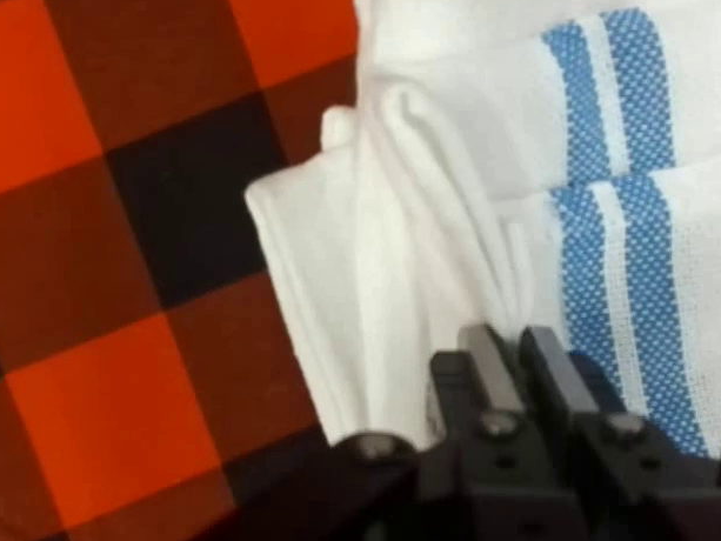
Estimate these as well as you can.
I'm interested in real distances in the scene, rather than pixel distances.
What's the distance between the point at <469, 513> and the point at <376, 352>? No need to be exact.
9 centimeters

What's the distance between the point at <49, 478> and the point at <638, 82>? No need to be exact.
16 centimeters

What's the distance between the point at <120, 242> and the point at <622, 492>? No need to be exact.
13 centimeters

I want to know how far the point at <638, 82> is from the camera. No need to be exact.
18 centimeters

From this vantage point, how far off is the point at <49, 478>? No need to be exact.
21 centimeters

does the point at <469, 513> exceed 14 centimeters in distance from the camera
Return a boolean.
False

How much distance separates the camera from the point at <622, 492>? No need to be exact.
11 centimeters

